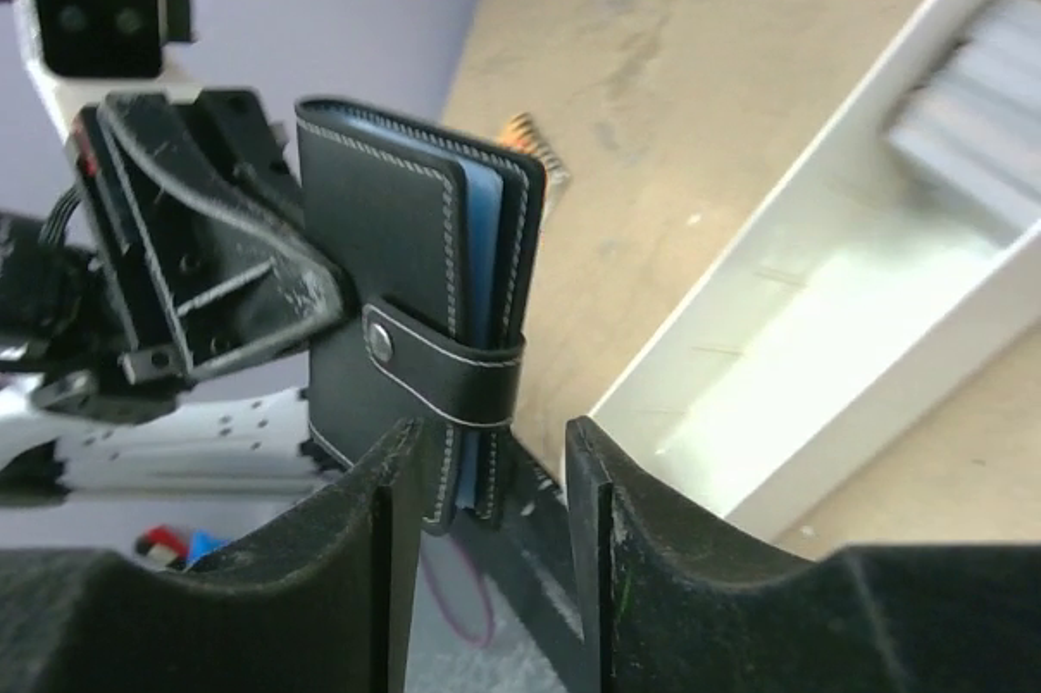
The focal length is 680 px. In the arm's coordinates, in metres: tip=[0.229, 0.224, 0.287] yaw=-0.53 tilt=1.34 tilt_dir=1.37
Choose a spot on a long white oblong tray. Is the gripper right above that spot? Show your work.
Long white oblong tray: pixel (859, 295)
Spot straight below the gripper: (991, 485)
Gap right in the image ≈ -0.043 m
Gap up in the image ≈ 0.103 m
Image right, in the arm's axes = (cos(yaw), sin(yaw)) = (cos(-0.53), sin(-0.53)) = (0.863, -0.506)
Image up, in the arm's axes = (-sin(yaw), cos(yaw)) = (0.506, 0.863)
Move = gap right × image right + gap up × image up = -0.043 × (0.863, -0.506) + 0.103 × (0.506, 0.863) = (0.015, 0.111) m
Goal = tip + move = (0.229, 0.224) + (0.015, 0.111) = (0.244, 0.335) m
Length of the move = √(0.015² + 0.111²) = 0.112 m
Lined up (within 0.02 m)? 0.112 ≥ 0.02, so no
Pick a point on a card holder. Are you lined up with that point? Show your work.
Card holder: pixel (392, 190)
Spot straight below the gripper: (991, 485)
Gap right in the image ≈ -0.009 m
Gap up in the image ≈ 0.054 m
Image right, in the arm's axes = (cos(yaw), sin(yaw)) = (cos(-0.53), sin(-0.53)) = (0.863, -0.506)
Image up, in the arm's axes = (-sin(yaw), cos(yaw)) = (0.506, 0.863)
Move = gap right × image right + gap up × image up = -0.009 × (0.863, -0.506) + 0.054 × (0.506, 0.863) = (0.020, 0.051) m
Goal = tip + move = (0.229, 0.224) + (0.020, 0.051) = (0.249, 0.275) m
Length of the move = √(0.020² + 0.051²) = 0.055 m
Lined up (within 0.02 m)? 0.055 ≥ 0.02, so no
